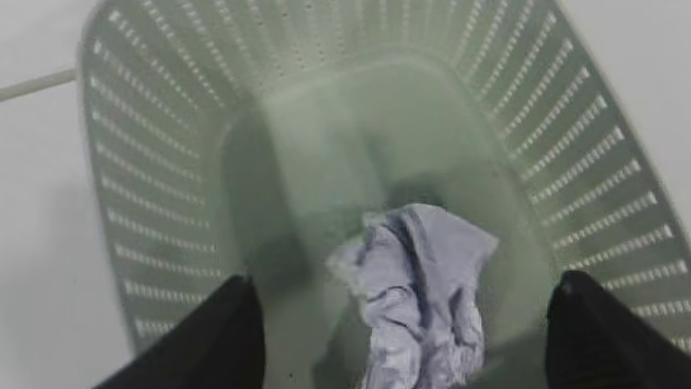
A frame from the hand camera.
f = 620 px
<question>How far must the arm move sideways so the gripper is aligned with the pale green basket at (128, 70) in inches?</question>
<answer>left: 4 inches</answer>
<question>Along the tool's pointing axis, how far past the tip is the pale green basket at (128, 70) in inches?</question>
<answer>4 inches</answer>
<question>How far is the crumpled waste paper at (413, 324) in front of your fingers, counting only the direction they point in inches?</question>
<answer>3 inches</answer>
